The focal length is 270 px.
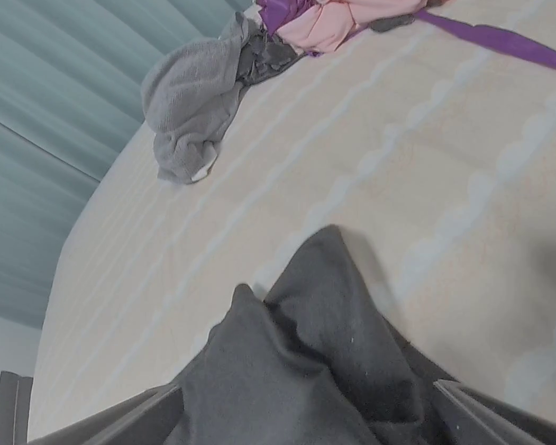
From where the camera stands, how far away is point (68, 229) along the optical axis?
60.31 inches

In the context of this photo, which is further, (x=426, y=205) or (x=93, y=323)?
(x=93, y=323)

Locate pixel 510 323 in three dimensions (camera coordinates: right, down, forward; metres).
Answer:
(0.100, 0.041, 0.088)

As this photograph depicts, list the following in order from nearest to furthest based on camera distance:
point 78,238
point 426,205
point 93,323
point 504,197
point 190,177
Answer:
point 504,197
point 426,205
point 190,177
point 93,323
point 78,238

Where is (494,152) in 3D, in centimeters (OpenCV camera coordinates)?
(12.3, -4.4, 12.8)

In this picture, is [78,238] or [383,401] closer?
[383,401]

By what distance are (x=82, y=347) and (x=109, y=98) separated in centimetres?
130.4

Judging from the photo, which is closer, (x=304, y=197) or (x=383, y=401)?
(x=383, y=401)

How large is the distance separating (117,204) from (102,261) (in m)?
0.188

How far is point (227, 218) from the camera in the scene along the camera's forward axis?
26.5 cm

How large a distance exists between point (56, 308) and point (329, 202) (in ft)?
3.316

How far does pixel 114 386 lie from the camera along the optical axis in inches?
10.83

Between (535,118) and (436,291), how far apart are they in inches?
4.87

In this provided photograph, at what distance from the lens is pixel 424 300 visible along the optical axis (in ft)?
0.393

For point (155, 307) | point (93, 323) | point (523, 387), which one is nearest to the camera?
point (523, 387)

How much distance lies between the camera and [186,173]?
1.114ft

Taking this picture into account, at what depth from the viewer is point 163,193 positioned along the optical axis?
0.431 meters

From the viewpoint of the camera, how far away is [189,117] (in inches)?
14.21

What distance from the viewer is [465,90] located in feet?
0.526

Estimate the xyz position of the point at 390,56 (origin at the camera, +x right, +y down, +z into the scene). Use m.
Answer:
(0.105, -0.164, 0.233)

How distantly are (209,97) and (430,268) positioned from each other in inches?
14.47

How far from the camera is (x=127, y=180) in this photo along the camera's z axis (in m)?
0.694

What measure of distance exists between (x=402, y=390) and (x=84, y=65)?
5.468ft
